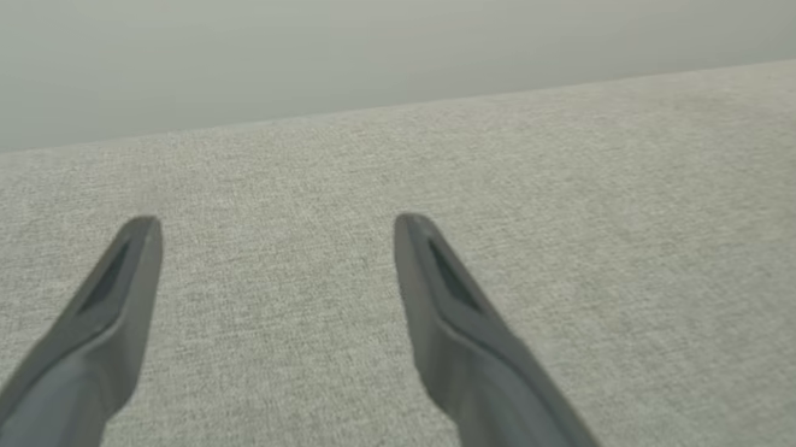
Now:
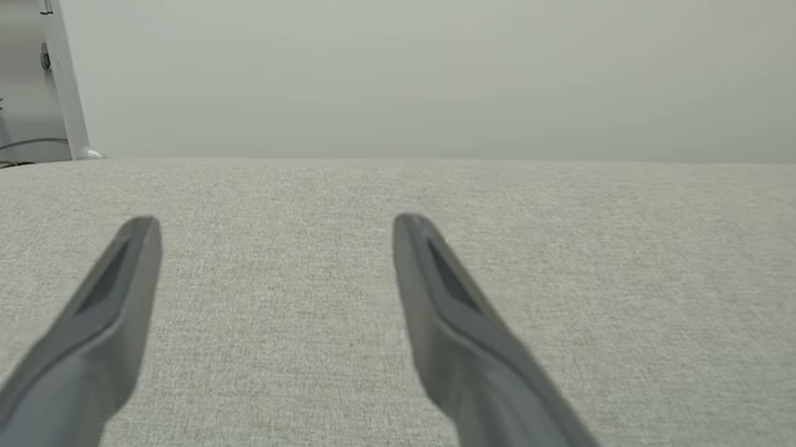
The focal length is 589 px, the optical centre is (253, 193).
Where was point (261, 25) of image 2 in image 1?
out of view
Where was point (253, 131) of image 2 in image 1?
out of view
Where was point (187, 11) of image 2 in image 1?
out of view
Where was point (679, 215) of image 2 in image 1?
[520, 178]
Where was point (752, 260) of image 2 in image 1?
[634, 243]
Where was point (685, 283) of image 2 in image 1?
[555, 308]
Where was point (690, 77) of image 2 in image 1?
out of view
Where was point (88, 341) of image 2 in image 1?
on the gripper
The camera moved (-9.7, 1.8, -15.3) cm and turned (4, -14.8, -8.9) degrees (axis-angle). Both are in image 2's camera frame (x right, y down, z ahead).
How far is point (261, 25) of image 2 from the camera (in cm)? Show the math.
Same point in image 1: out of view, so can't triangulate
Estimated depth ≈ 66.2 cm
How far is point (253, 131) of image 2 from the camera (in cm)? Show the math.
Same point in image 1: out of view, so can't triangulate
Estimated depth ≈ 73.4 cm
